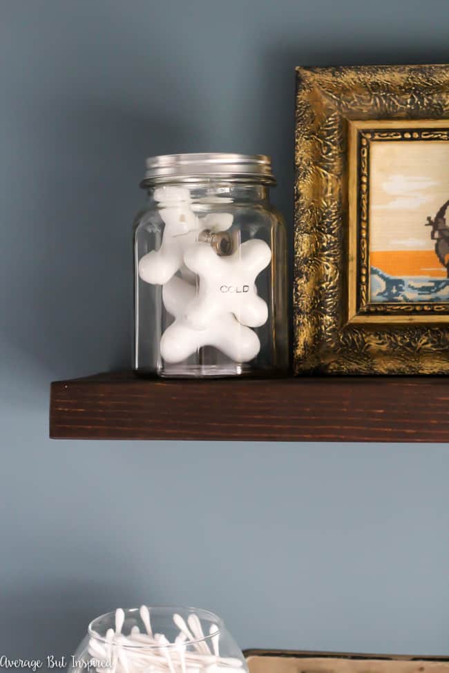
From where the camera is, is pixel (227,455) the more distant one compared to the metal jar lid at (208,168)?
Yes
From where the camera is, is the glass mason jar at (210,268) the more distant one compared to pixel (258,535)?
No
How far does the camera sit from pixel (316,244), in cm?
Approximately 80.2cm
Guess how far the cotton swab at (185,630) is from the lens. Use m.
Approximately 0.813m
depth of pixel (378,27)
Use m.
Approximately 0.850m
